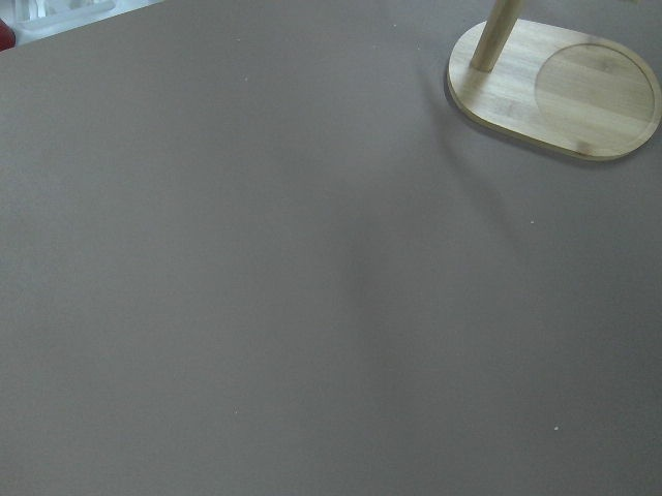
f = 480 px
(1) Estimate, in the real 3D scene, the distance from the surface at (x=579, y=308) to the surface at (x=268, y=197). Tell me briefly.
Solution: Straight line: 12.2 inches.
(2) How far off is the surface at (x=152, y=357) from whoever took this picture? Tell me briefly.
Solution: Roughly 17.3 inches from the viewpoint.
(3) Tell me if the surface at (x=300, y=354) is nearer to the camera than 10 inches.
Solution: No
